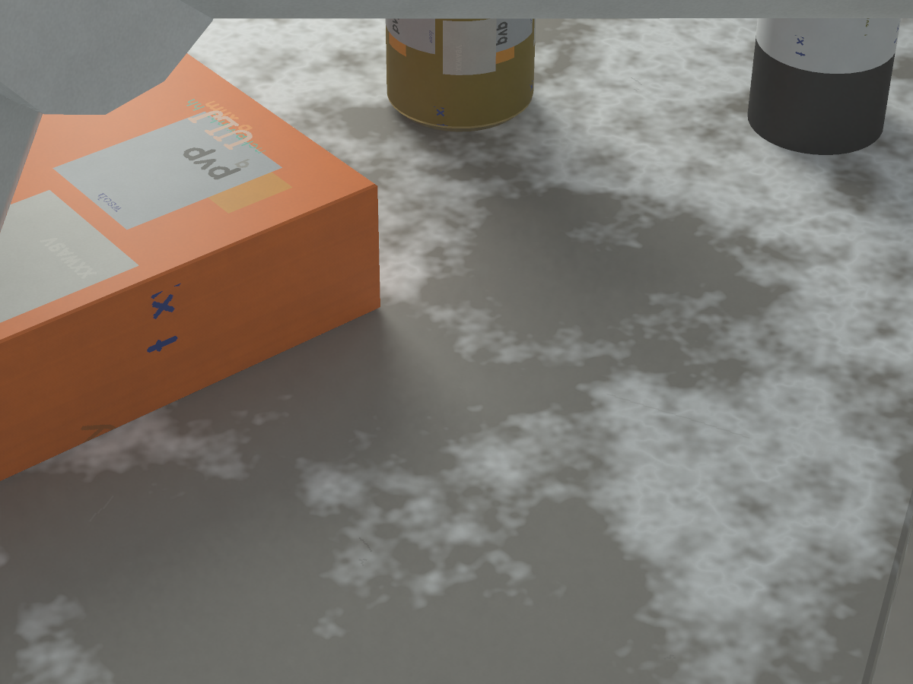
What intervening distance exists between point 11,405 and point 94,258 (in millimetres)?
60

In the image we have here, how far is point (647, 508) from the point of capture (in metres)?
0.657

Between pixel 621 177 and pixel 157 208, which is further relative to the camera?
pixel 621 177

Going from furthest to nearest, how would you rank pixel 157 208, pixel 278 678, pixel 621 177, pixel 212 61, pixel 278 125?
pixel 212 61 > pixel 621 177 > pixel 278 125 > pixel 157 208 > pixel 278 678

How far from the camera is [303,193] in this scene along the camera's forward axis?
70.9 cm

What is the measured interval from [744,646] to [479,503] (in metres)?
0.106

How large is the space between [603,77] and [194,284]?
28.6 cm

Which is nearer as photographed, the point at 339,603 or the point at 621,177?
the point at 339,603

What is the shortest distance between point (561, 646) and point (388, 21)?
339mm

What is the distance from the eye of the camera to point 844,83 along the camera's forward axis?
820mm

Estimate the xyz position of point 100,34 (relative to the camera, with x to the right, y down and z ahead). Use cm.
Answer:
(-7.2, -6.2, 39.2)

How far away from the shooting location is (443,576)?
63.1cm

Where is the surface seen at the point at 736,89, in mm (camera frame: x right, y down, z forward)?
(128, -115, 886)

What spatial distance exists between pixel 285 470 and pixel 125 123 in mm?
165

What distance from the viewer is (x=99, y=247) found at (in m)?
0.680

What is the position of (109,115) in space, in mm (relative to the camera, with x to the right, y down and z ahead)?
(-135, -88, 753)

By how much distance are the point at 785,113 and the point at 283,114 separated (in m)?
0.221

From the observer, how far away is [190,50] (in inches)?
35.95

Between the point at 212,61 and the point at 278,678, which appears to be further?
the point at 212,61

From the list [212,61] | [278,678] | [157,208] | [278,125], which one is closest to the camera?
[278,678]

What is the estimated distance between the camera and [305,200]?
0.705 metres

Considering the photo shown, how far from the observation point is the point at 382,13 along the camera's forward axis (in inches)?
16.79

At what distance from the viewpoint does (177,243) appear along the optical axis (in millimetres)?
683
